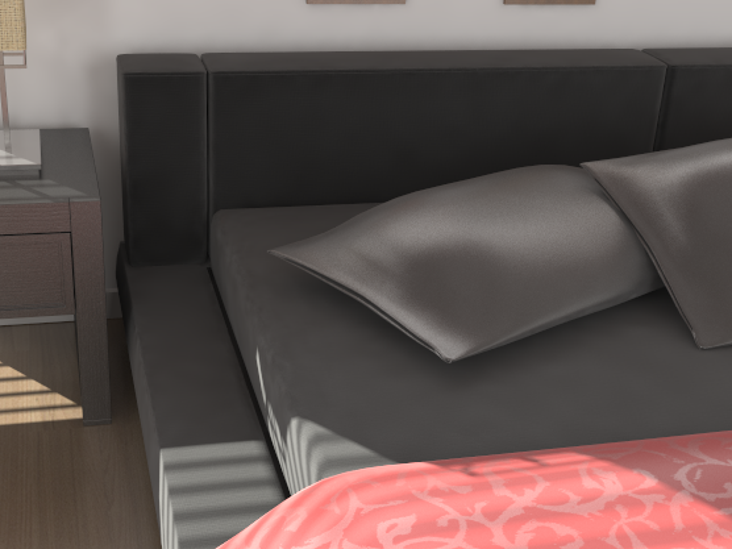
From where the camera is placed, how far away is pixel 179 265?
7.40 ft

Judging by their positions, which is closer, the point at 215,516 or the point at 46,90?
the point at 215,516

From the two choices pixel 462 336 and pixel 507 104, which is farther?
pixel 507 104

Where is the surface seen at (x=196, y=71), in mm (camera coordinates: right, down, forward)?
(-304, -364, 2115)

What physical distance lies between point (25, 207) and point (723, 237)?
3.63 feet

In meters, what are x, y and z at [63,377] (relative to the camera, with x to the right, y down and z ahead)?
(-0.58, 0.20, 2.21)

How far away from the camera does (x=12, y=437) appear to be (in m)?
2.01

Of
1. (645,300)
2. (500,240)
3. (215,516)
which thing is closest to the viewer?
(215,516)

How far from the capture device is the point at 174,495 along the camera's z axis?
1.56m

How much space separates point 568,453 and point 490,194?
60 cm

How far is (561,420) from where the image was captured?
5.11 ft

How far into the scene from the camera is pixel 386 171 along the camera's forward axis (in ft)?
7.50

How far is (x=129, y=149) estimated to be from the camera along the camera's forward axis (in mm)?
2140

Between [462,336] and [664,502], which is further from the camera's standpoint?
[462,336]

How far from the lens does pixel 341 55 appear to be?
2237mm

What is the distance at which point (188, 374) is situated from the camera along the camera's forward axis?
1866 millimetres

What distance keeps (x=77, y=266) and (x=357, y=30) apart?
2.57 ft

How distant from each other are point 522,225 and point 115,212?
3.04 feet

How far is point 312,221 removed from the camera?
2.17 metres

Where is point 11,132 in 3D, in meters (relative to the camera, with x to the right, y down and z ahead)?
(-0.65, -0.26, 2.13)

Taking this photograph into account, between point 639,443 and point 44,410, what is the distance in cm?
112

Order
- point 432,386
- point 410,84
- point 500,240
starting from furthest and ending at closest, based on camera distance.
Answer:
point 410,84, point 500,240, point 432,386

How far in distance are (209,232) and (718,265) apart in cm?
96
